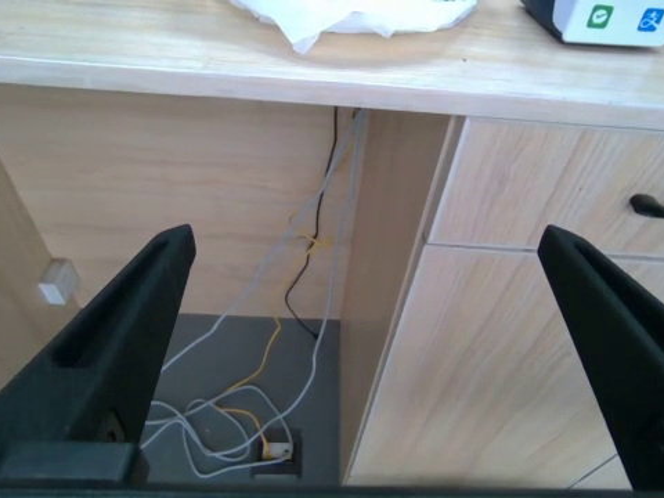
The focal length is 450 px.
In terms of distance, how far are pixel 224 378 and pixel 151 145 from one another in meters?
0.594

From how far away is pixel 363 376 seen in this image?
0.751 metres

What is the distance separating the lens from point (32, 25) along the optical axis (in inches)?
13.46

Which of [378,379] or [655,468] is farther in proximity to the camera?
[378,379]

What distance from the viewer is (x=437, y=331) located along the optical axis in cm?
54.7

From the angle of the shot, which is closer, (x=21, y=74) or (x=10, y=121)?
(x=21, y=74)

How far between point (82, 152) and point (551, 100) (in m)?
0.891

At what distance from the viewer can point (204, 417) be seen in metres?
1.101

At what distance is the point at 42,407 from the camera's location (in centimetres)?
7.2

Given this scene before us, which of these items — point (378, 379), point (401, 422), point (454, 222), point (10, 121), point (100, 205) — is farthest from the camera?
point (100, 205)

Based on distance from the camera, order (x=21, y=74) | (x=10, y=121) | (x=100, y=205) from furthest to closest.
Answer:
(x=100, y=205), (x=10, y=121), (x=21, y=74)

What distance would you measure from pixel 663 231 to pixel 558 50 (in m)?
0.202

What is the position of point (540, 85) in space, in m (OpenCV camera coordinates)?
(0.152, -0.119, 0.335)

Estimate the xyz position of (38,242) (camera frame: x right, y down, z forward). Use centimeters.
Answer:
(-68.3, -1.4, 106.7)

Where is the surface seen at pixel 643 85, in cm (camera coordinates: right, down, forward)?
(23.6, -12.4, 34.6)

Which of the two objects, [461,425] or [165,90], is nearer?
[165,90]

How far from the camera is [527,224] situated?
0.426 meters

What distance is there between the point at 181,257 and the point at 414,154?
378mm

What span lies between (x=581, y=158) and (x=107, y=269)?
1129 millimetres

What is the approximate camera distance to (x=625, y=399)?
0.306 ft

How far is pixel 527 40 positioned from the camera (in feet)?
1.254

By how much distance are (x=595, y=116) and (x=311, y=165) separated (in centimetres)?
63.3

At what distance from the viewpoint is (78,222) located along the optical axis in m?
1.058
